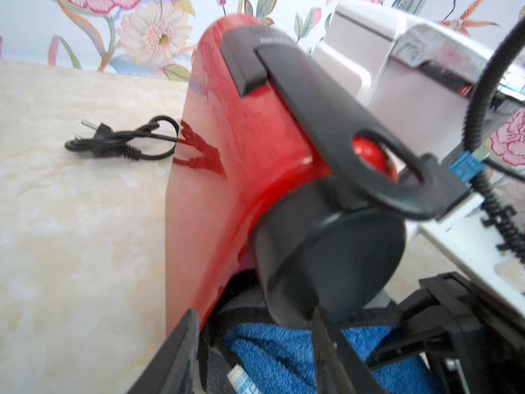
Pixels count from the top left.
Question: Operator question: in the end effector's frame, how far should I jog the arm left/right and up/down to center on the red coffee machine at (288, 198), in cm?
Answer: Right by 1.1 cm / up by 4.4 cm.

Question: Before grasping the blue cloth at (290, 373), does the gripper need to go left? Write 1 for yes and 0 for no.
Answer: 0

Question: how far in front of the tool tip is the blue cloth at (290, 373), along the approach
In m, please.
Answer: About 0.016 m.

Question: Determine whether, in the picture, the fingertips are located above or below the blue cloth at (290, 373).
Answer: Above.

